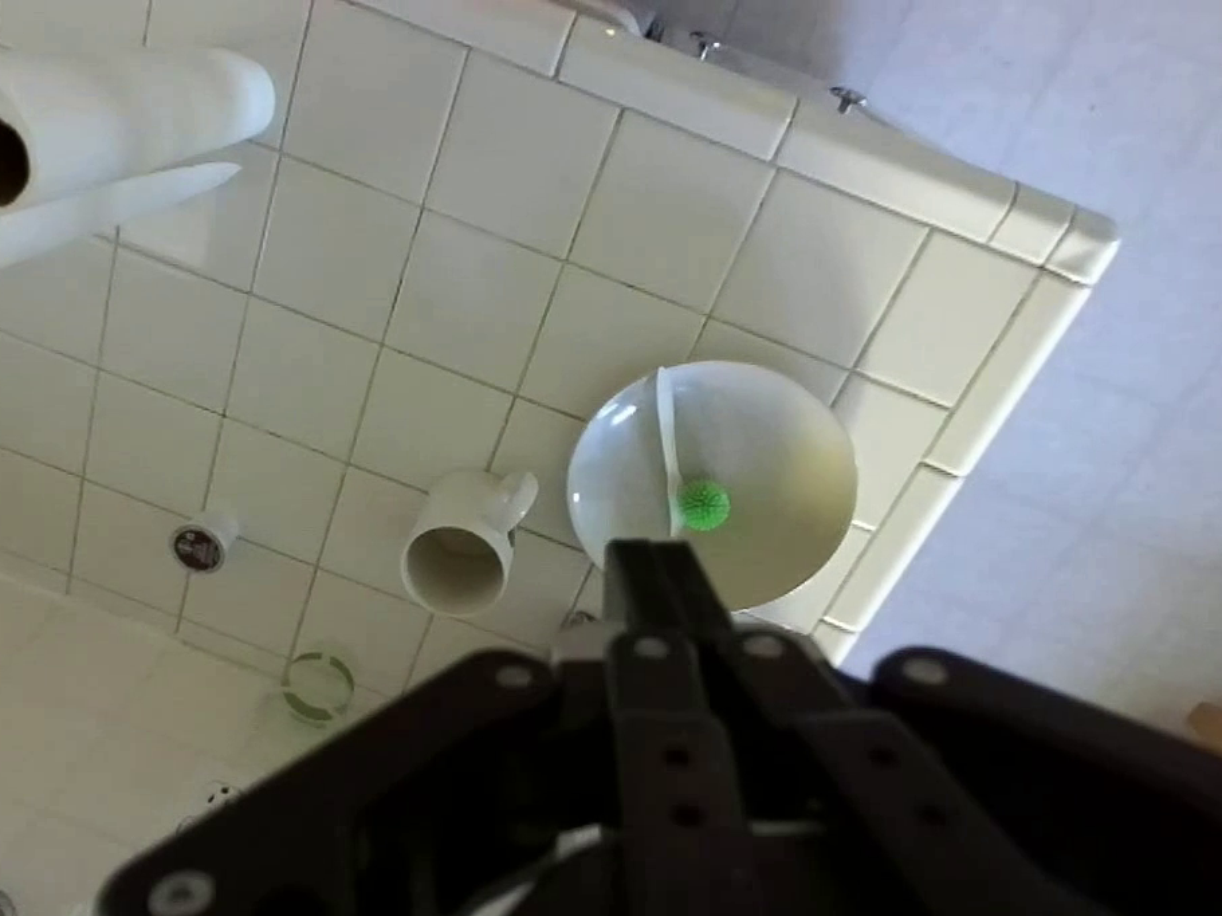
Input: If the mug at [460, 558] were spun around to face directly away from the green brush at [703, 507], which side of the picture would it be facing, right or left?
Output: Left
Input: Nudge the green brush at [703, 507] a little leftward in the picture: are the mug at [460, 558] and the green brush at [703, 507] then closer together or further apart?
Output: Closer together
